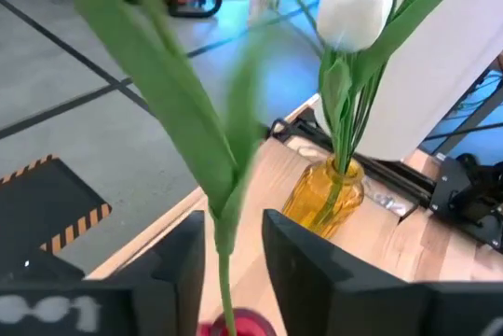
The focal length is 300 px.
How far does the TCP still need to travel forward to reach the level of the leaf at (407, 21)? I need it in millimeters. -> 93 mm.
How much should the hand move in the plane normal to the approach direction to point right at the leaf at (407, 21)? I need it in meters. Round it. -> Right by 0.10 m and up by 0.08 m.
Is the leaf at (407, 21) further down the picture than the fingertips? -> No.
